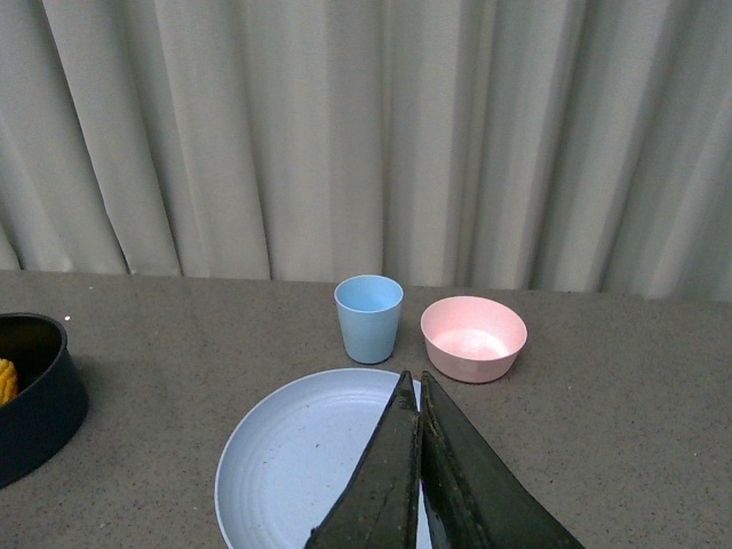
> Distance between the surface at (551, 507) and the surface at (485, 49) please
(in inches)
19.9 inches
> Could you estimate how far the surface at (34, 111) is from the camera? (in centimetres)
57.9 centimetres
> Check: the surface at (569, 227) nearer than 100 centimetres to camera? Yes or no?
yes
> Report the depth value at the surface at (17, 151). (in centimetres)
61.5 centimetres
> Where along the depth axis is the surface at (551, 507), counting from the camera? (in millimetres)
381 millimetres
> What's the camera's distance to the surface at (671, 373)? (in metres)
0.523 metres
